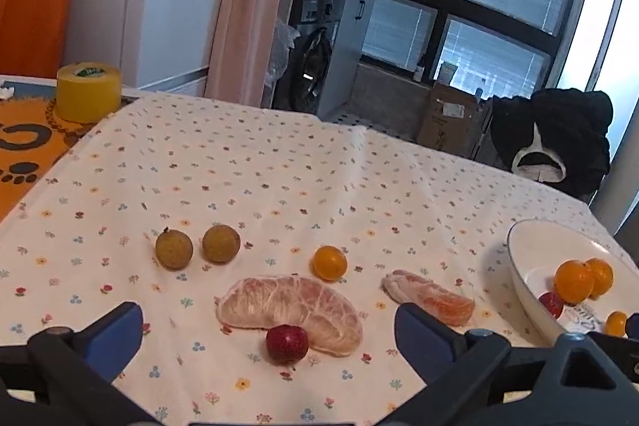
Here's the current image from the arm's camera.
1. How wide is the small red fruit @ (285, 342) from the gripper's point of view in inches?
0.9 inches.
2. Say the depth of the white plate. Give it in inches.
14.3 inches.
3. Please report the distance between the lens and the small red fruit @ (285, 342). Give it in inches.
8.9 inches.
